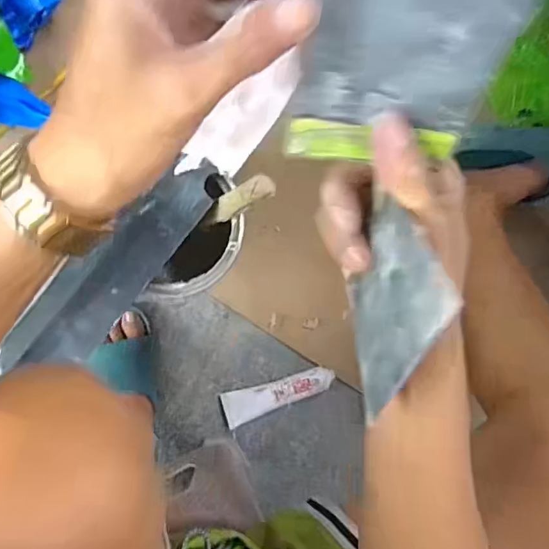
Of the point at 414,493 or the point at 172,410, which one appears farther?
the point at 172,410

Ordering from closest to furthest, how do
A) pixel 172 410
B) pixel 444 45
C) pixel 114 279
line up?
pixel 444 45
pixel 114 279
pixel 172 410

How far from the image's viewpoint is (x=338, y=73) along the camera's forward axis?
0.21 meters

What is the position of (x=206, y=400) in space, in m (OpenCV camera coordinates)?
(-0.104, 0.191, 0.709)

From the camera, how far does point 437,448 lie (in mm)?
264

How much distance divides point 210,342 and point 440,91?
549mm

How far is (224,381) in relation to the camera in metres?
0.71

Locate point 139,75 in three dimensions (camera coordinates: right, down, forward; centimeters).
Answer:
(-4.9, -7.2, 16.9)

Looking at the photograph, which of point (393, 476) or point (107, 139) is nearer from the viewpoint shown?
point (107, 139)

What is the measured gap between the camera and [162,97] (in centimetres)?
17.0

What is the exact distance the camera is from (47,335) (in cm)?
47.3

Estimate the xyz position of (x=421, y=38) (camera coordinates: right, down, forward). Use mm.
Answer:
(61, -98, 199)

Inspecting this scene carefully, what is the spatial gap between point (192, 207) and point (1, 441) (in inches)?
11.94

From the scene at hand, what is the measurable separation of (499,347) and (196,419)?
0.43m

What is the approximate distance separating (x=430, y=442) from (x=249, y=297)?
0.52m

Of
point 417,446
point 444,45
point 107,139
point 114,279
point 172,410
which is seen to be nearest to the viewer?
point 107,139

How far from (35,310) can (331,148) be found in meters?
0.38

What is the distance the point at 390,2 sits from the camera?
0.622ft

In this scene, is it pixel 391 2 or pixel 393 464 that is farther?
pixel 393 464

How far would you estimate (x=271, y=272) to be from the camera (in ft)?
2.49

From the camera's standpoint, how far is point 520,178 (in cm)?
65.5

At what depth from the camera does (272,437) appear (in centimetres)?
73.7

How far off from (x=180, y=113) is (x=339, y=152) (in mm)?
82
